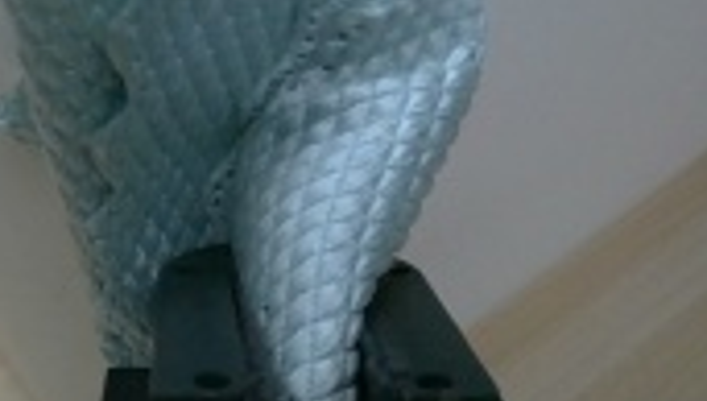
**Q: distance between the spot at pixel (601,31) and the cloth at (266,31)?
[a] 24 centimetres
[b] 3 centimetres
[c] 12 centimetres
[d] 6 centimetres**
[c] 12 centimetres

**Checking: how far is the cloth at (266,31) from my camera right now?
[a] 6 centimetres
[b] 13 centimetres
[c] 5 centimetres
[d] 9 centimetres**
[d] 9 centimetres

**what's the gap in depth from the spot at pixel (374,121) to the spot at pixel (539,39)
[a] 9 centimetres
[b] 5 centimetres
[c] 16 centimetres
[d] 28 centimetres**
[a] 9 centimetres

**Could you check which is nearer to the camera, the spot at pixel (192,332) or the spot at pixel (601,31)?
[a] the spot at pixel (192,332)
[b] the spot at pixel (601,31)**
[a] the spot at pixel (192,332)

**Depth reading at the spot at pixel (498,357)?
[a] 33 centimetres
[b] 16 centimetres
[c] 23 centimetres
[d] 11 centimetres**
[c] 23 centimetres

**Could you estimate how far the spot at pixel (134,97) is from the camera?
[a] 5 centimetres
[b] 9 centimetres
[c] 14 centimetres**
[b] 9 centimetres

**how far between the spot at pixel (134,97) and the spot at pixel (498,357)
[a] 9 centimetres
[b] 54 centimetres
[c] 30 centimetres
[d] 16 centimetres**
[d] 16 centimetres

